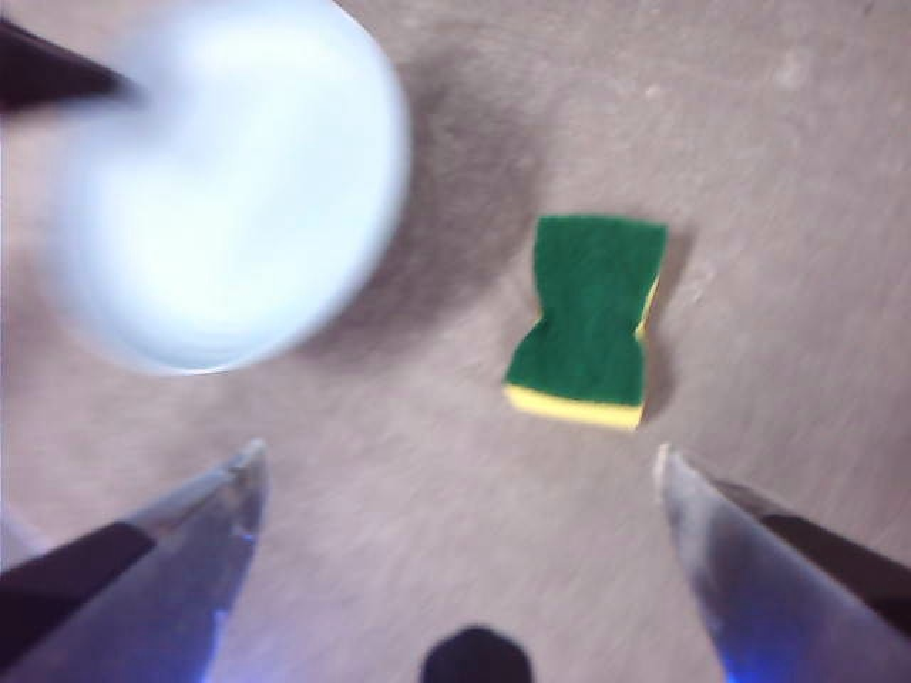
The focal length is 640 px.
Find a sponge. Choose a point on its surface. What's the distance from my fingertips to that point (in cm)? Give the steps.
Where the fingertips would meet: at (466, 463), depth ≈ 13.4 cm
Sponge: at (577, 369), depth ≈ 30.9 cm
Ahead = object depth − fingertip depth = 30.9 − 13.4 = 17.5 cm
Right of the fingertips ≈ 5.3 cm
Down from the fingertips ≈ -1.2 cm
Distance = √(ahead² + right² + down²) = √(17.5² + 5.3² + (-1.2)²) = 18.3 cm
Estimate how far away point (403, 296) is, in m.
0.385
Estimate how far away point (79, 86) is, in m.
0.312
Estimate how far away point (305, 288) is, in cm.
33.0
